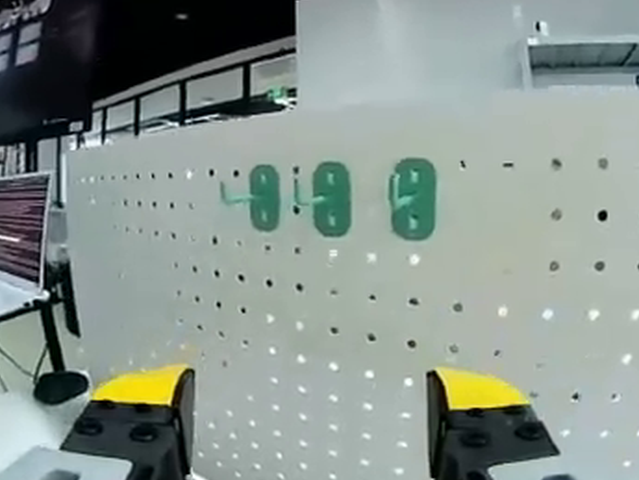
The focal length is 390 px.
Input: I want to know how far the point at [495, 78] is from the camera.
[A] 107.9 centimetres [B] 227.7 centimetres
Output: [B] 227.7 centimetres
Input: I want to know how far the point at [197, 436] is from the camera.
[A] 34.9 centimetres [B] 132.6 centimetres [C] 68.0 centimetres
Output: [A] 34.9 centimetres
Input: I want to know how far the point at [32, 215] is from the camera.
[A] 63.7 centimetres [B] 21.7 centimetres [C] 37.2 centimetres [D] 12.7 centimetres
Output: [A] 63.7 centimetres
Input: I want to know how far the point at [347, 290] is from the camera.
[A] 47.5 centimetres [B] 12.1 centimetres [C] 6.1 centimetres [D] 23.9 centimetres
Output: [D] 23.9 centimetres
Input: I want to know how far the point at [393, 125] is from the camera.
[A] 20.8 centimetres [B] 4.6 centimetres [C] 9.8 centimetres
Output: [A] 20.8 centimetres
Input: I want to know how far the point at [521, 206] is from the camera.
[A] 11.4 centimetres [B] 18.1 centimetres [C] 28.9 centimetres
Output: [B] 18.1 centimetres
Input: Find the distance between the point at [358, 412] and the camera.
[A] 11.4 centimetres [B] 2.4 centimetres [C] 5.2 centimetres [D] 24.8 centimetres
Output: [D] 24.8 centimetres
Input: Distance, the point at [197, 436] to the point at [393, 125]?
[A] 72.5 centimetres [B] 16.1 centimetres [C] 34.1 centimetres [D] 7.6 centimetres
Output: [C] 34.1 centimetres
